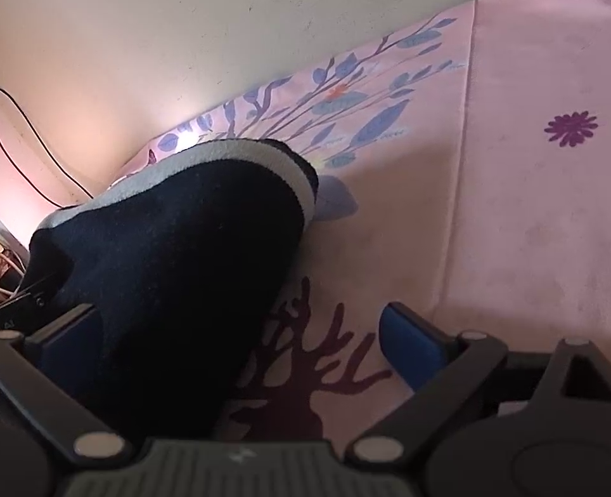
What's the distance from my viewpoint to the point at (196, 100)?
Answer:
Roughly 48.6 cm.
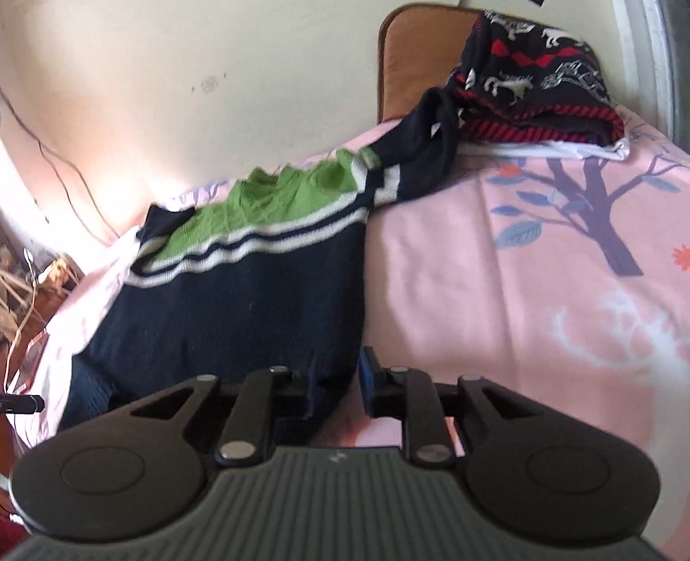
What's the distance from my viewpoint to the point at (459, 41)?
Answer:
Roughly 32.8 cm.
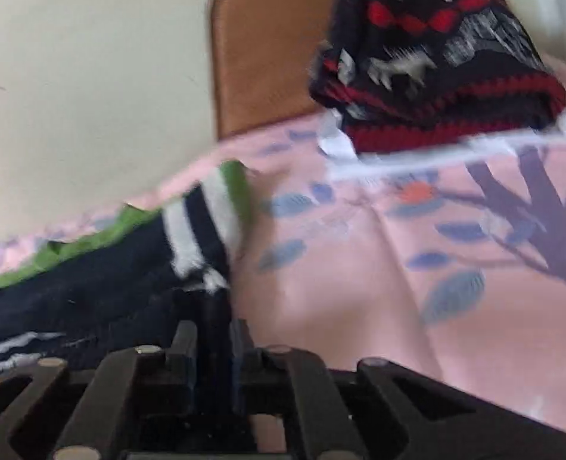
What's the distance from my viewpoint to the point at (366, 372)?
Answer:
Roughly 8.6 cm.
